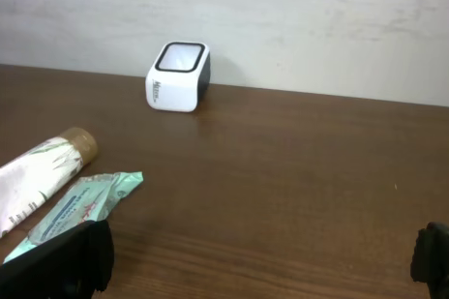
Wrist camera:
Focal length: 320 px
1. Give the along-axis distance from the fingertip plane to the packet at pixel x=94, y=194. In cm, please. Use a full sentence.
The remaining forward travel before the fingers are even with the packet at pixel x=94, y=194 is 17.3 centimeters.
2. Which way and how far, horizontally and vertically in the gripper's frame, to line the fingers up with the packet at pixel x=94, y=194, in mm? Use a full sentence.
In the gripper's frame, pointing the fingers straight at the packet at pixel x=94, y=194 calls for a shift of 159 millimeters to the left and 115 millimeters down.
